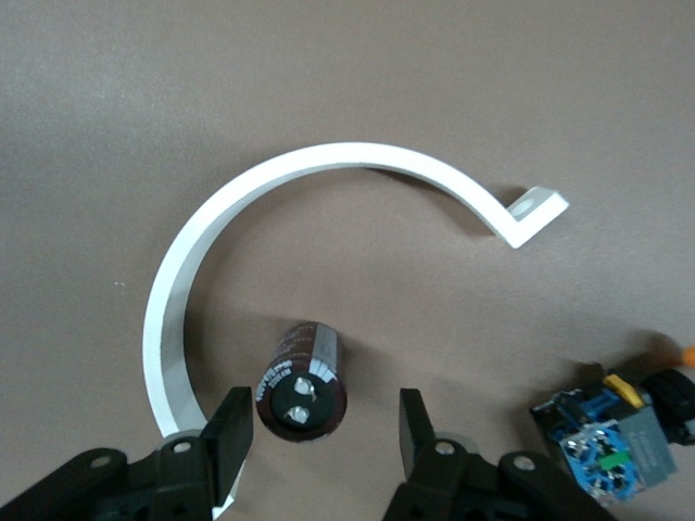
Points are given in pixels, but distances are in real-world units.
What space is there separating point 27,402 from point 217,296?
9.6cm

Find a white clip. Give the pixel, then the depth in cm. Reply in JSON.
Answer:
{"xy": [313, 162], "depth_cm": 14.9}

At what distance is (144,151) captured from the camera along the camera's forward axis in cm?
16.7

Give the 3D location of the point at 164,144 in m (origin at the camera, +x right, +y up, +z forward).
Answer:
(-0.074, 0.048, 0.167)

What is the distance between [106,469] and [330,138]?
0.13 m

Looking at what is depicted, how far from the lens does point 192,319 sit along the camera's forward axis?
17.6 cm

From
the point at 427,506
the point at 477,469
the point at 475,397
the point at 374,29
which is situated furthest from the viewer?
the point at 475,397

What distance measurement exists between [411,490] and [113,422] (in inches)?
5.89

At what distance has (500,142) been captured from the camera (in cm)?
17.1

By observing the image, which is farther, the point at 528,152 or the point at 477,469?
the point at 528,152

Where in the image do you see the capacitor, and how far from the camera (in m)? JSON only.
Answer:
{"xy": [300, 377], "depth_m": 0.134}

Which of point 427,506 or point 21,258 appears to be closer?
point 427,506

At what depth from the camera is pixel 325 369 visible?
13.4 cm

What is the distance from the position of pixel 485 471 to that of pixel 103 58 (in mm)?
196

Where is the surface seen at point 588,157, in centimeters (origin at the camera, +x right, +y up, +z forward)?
(9.8, 4.5, 17.3)

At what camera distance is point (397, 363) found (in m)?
0.18

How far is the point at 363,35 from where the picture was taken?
0.538 feet

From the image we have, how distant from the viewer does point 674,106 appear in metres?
0.17

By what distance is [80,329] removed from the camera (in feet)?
0.58
